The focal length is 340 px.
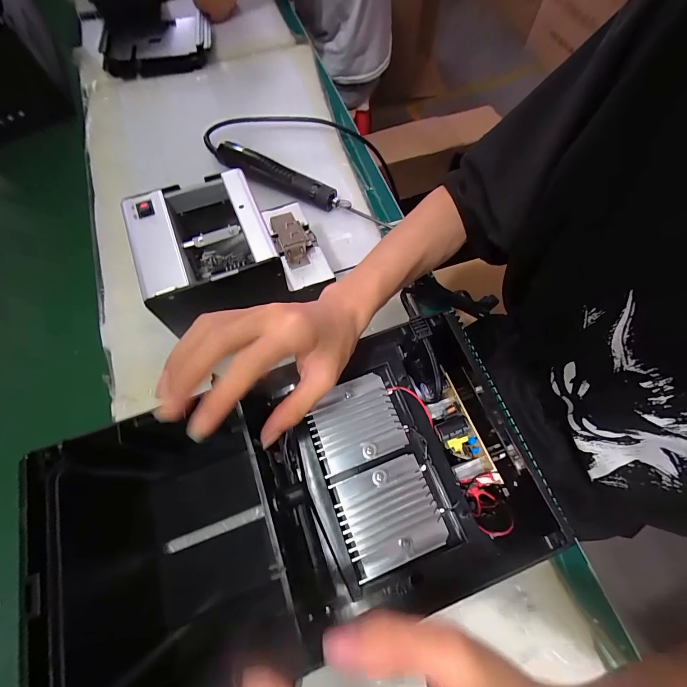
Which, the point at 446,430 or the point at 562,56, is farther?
the point at 562,56

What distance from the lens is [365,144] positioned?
1.850 ft

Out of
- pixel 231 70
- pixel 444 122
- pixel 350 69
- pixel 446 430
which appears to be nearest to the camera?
pixel 446 430

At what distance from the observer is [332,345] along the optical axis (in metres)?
0.230

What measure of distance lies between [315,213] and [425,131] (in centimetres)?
82.3

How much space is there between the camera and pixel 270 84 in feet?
2.040

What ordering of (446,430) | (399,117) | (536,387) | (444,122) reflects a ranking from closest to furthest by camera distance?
(446,430), (536,387), (444,122), (399,117)

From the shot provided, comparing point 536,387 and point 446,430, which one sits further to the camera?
point 536,387

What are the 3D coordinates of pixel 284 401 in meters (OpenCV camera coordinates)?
(-0.040, 0.039, 0.229)

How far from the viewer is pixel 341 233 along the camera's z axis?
493 millimetres

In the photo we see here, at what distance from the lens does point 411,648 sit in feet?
0.489

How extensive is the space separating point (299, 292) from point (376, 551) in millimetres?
254

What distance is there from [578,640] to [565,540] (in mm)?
176

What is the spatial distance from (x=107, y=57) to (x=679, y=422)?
0.964m

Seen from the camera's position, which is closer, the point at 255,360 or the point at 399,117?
the point at 255,360

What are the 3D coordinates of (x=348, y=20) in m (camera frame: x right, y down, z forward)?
(0.012, -0.793, 0.830)

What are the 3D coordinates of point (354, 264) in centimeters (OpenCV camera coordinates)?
(1.5, -11.0, 47.1)

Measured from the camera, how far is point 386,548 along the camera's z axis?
0.850ft

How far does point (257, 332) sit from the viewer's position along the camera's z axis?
20.3 centimetres

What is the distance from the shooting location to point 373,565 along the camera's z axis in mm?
253

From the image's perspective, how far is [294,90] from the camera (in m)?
0.625

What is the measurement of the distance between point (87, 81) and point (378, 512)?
892mm

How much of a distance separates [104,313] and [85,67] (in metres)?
0.536
